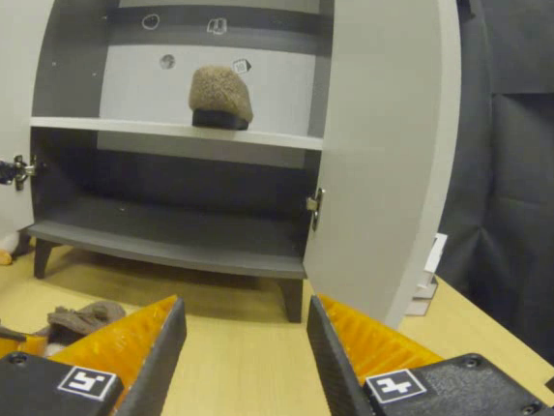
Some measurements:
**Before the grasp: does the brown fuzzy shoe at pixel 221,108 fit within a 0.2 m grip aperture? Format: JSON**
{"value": true}

